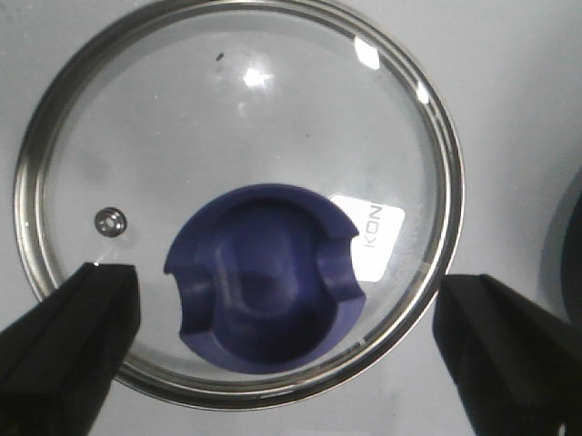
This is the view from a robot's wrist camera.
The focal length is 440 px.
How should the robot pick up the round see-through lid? Grip it firmly by the dark blue knob and lift it straight up, keeping it level.
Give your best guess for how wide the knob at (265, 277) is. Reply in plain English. Close to 2.0 in.
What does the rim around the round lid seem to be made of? Shiny metal
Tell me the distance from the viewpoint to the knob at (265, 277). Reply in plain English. Its depth is about 5.3 in.
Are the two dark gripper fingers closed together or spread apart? Spread apart
